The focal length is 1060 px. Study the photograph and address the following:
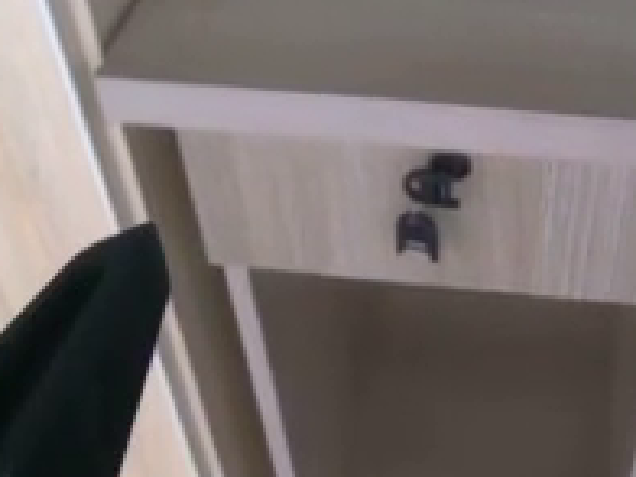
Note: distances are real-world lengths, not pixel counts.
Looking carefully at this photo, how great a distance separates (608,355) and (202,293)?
49.6 cm

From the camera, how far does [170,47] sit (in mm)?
541

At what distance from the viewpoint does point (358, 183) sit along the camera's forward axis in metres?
0.550

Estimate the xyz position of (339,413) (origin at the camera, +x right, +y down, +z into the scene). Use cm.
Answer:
(2.1, 15.1, 91.2)

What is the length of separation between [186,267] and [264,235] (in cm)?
7.6

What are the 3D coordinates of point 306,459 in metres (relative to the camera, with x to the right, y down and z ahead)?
(-0.006, 0.171, 0.820)

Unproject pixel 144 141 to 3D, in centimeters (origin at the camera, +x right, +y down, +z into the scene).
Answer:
(-8.7, -4.9, 57.7)

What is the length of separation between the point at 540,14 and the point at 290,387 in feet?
1.098

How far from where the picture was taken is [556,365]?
1.025m

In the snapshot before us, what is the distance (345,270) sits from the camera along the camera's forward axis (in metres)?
0.602

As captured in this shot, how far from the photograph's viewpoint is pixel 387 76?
0.514 metres

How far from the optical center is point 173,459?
0.750 metres

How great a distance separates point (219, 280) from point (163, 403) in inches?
3.53

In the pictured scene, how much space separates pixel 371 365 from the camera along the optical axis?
1.010m

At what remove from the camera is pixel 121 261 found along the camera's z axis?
126mm

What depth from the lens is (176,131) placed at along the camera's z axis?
558 millimetres
